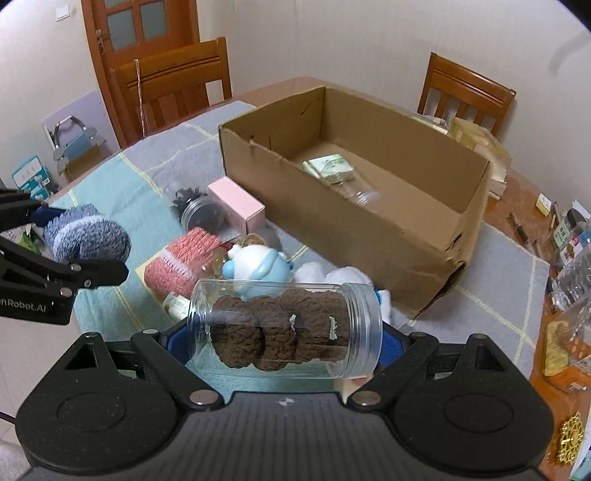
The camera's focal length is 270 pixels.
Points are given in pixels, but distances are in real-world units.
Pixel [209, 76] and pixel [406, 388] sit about 39 inches from each other.
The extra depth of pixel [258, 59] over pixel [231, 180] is 44 inches.
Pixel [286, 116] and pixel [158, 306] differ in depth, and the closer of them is pixel [158, 306].
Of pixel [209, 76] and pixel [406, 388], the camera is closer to pixel [406, 388].
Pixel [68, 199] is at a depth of 15 inches.
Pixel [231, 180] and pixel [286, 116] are 5 inches apart.
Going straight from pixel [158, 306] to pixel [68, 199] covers 13 inches.
